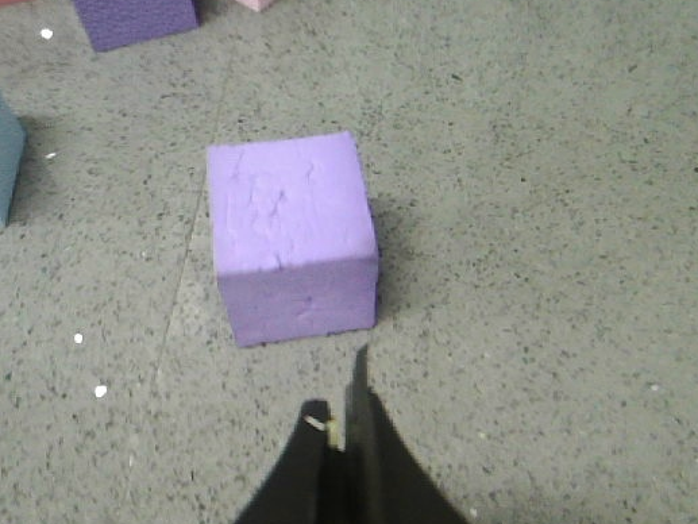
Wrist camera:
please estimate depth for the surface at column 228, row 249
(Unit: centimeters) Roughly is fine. That's 23 centimeters.
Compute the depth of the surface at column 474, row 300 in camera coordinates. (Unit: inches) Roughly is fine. About 11 inches from the camera.
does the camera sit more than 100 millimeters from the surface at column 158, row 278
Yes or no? Yes.
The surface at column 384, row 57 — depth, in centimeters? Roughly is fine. It's roughly 37 centimeters from the lens.
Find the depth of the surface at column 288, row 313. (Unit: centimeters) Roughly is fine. Estimated at 26 centimeters.
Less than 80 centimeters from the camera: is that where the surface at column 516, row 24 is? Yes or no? Yes.
